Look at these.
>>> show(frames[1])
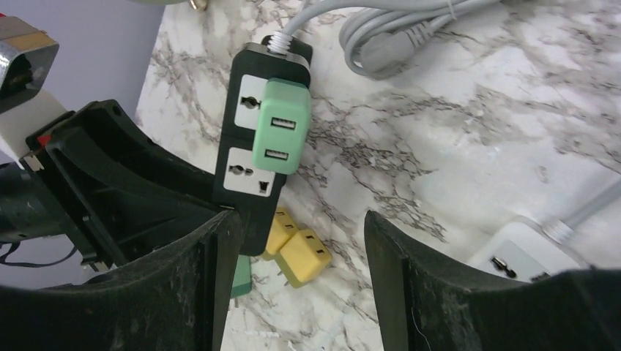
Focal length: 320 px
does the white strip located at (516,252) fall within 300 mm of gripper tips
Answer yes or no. yes
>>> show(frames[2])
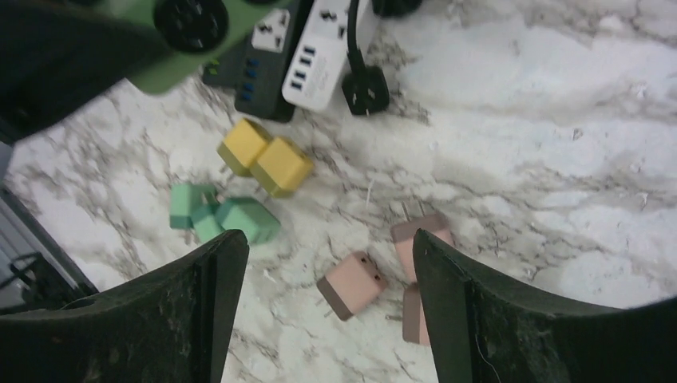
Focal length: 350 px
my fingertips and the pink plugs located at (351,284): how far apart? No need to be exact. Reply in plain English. Looks like 144 mm.
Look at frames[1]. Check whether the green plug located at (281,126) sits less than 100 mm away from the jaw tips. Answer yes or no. yes
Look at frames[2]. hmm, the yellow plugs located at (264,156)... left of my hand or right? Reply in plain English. I'm going with left.
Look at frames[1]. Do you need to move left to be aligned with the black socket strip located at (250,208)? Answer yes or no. yes
